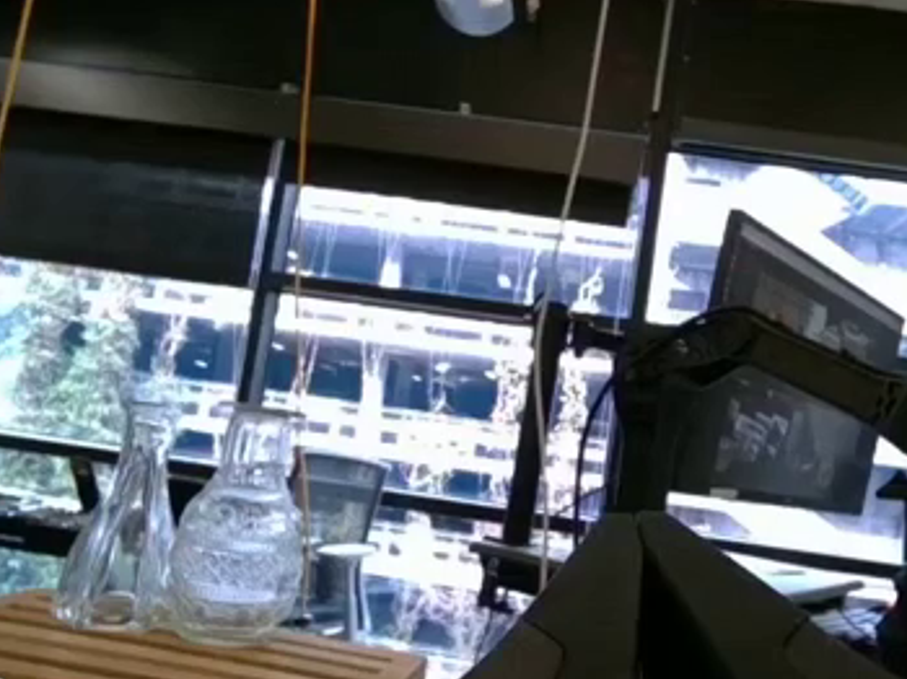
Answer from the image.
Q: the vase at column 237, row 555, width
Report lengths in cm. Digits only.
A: 6.5
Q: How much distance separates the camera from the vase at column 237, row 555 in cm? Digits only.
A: 46.2
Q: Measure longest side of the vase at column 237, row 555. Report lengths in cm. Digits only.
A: 13.0
